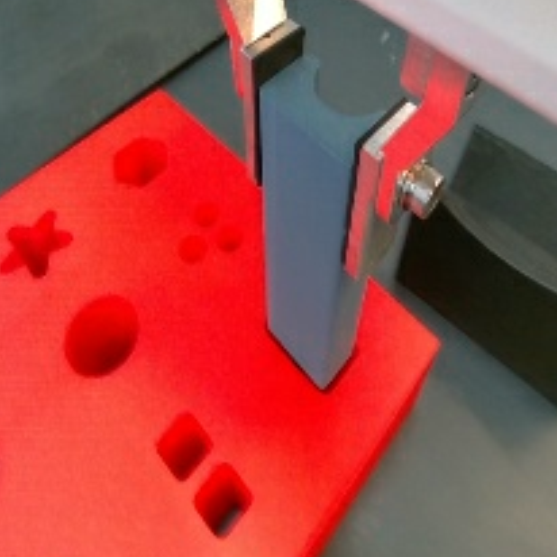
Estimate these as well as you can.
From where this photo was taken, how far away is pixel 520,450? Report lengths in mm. The depth is 227mm.
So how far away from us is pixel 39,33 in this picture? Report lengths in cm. Approximately 32.8cm.
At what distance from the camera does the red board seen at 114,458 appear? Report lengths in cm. Roughly 17.8cm.
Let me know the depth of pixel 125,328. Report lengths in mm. Pixel 125,328 sits about 229mm away.
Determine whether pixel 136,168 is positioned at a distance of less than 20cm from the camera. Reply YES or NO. NO
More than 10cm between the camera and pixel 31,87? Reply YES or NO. YES
